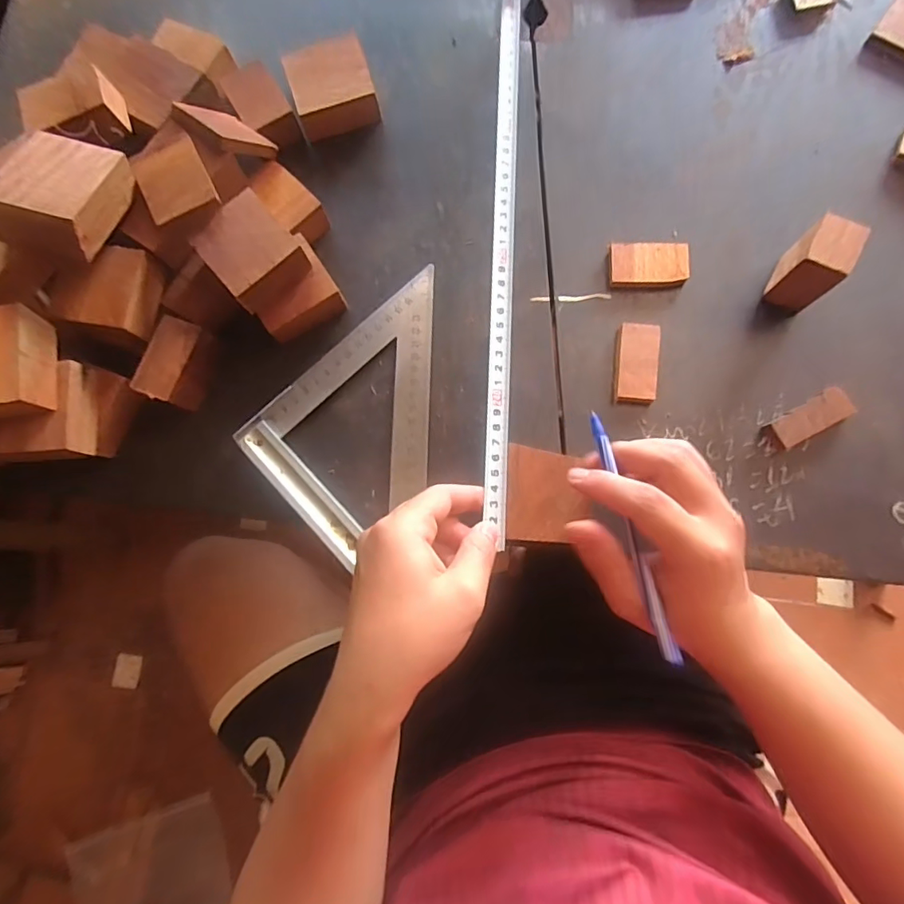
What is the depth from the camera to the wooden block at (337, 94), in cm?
40.8
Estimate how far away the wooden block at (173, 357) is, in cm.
36.4
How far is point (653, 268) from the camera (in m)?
0.378
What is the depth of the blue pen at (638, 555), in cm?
28.9
